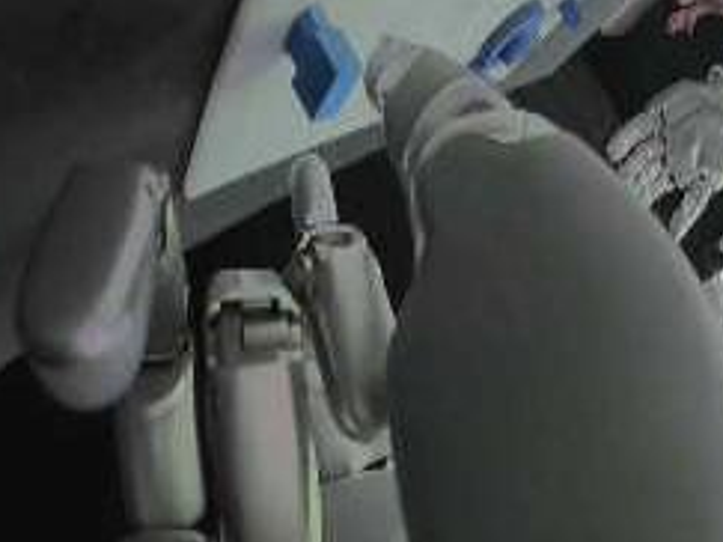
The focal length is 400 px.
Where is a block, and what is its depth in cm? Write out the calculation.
Location: (325, 61)
Opposite edges: (292, 76), (353, 46)
Apparent size = sqrt((353 - 292)**2 + (76 - 46)**2) = 68 px
Real size ~ 2.1 cm
Depth = focal length * real size / apparent size = 400 * 2.1 / 68 = 12.4 cm
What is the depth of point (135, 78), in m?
0.092
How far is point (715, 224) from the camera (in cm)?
257.7
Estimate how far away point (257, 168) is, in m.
0.195
